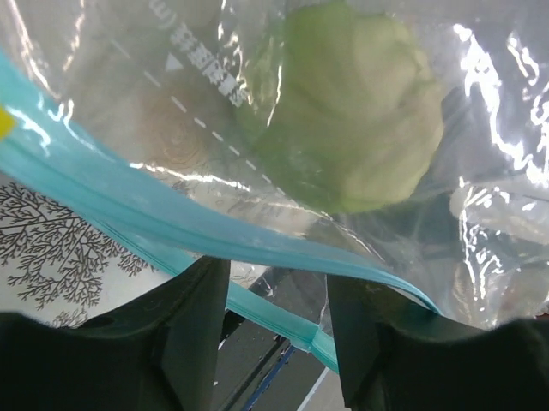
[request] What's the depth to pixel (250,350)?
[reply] 9.5 inches
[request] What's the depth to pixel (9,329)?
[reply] 1.4 inches
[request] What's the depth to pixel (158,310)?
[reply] 3.3 inches
